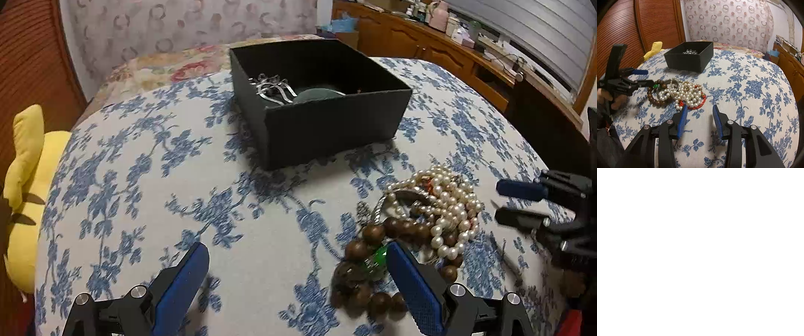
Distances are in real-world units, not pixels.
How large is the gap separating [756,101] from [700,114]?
120 mm

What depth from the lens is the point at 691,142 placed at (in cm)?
10.3

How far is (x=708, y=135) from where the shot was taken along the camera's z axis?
0.355 ft

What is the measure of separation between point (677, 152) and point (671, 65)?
239 millimetres

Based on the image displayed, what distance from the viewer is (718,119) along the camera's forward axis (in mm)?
82

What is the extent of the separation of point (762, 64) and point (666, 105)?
0.344 metres

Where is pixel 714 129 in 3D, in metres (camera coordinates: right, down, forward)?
(0.023, 0.068, 0.115)

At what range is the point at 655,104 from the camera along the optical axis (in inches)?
6.05

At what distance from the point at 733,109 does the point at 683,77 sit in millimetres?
152

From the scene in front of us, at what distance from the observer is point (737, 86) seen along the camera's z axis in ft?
0.561

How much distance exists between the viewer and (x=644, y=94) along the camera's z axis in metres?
0.188

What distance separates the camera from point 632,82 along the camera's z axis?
0.123m

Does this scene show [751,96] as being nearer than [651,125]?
No

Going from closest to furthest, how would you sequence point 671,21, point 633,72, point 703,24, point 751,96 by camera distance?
point 751,96 → point 633,72 → point 671,21 → point 703,24

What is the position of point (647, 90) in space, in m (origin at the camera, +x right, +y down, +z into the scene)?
(-0.156, 0.010, 0.197)

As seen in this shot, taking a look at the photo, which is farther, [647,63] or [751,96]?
[647,63]

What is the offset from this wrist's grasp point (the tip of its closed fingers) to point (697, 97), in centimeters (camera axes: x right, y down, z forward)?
(-0.6, -1.7, 2.0)

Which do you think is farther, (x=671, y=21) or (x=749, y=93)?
(x=671, y=21)

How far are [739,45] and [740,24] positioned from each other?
565 mm

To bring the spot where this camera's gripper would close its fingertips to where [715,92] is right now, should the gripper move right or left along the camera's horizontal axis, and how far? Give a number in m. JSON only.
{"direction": "right", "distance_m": 0.031}

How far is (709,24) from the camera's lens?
5.183 feet

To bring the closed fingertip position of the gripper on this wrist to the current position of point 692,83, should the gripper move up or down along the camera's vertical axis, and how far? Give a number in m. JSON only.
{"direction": "up", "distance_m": 0.045}

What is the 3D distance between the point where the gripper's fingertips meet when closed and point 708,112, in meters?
0.019

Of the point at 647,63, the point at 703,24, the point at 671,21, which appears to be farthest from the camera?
the point at 703,24

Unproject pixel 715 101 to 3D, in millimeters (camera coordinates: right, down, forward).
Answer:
(31, 29, 151)

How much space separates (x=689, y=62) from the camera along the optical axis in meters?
0.207

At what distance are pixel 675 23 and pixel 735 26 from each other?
4.508ft
